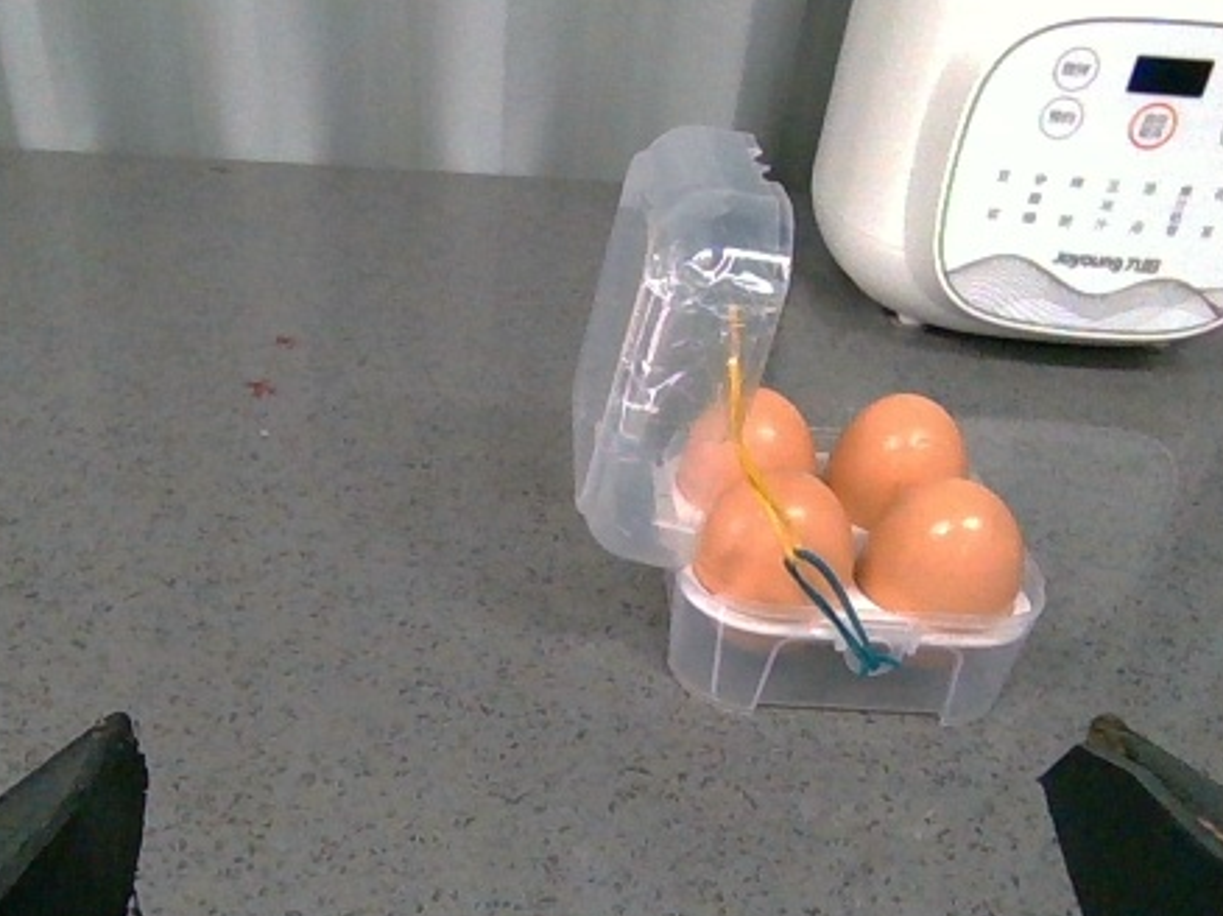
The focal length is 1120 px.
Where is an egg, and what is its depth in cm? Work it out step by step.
Pixel: (942, 554)
Opposite edges: (867, 543), (1023, 549)
Span in pixels = sqrt((1023 - 867)^2 + (549 - 543)^2) = 156 px
True span ≈ 4.0 cm
Distance from the camera = focal length * true span / span in pixels = 1120 * 4.0 / 156 = 28.7 cm
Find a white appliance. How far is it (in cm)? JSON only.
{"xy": [1104, 32], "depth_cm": 44.1}
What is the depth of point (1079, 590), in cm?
37.3
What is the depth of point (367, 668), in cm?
31.8
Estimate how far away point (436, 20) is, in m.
0.710
